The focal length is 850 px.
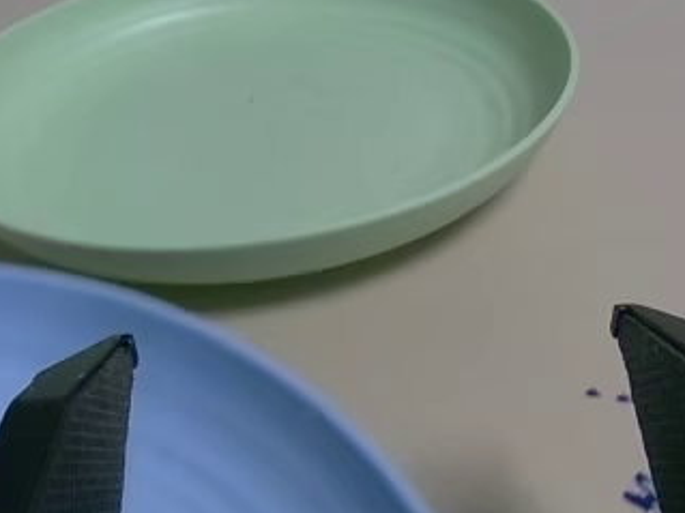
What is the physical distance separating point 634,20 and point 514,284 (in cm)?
15.7

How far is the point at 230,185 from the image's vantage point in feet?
0.761

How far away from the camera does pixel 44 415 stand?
3.76 inches

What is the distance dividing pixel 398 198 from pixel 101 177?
3.36 inches

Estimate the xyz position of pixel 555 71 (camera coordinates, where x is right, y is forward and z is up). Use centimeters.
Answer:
(6.0, 24.5, 5.2)

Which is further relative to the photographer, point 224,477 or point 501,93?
point 501,93

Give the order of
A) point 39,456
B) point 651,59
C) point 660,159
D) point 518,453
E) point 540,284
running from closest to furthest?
point 39,456 < point 518,453 < point 540,284 < point 660,159 < point 651,59

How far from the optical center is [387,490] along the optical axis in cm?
14.4

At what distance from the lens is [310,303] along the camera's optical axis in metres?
0.194

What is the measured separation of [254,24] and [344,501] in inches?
8.31

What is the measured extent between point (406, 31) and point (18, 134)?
133 millimetres

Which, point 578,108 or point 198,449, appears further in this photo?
point 578,108

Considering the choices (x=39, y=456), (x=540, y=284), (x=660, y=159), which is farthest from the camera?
(x=660, y=159)

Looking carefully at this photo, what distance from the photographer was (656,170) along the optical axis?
0.756ft

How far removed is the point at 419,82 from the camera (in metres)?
0.270

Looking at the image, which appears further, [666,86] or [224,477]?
[666,86]

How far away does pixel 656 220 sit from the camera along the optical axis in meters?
0.212

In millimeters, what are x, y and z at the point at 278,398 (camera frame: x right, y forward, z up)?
(-13, 163, -28)

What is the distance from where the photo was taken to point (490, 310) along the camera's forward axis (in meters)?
0.188

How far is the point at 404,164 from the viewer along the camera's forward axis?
0.763 feet

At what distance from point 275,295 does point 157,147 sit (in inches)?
3.10

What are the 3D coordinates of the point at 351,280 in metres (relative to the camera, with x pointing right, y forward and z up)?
(0.002, 0.200, -0.006)
